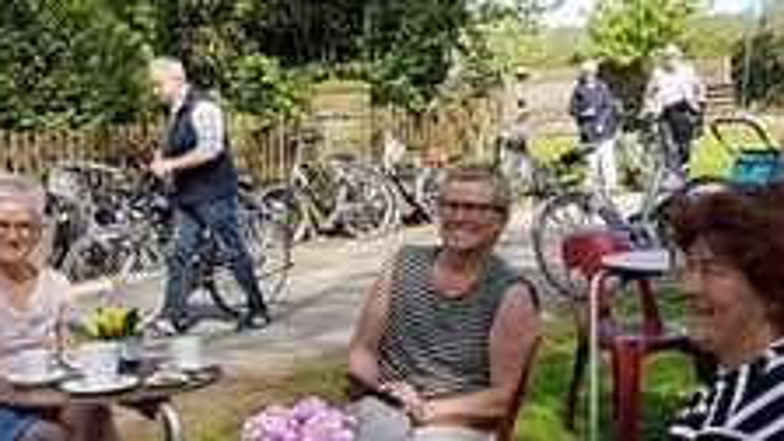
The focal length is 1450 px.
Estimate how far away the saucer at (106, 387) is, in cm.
435.0
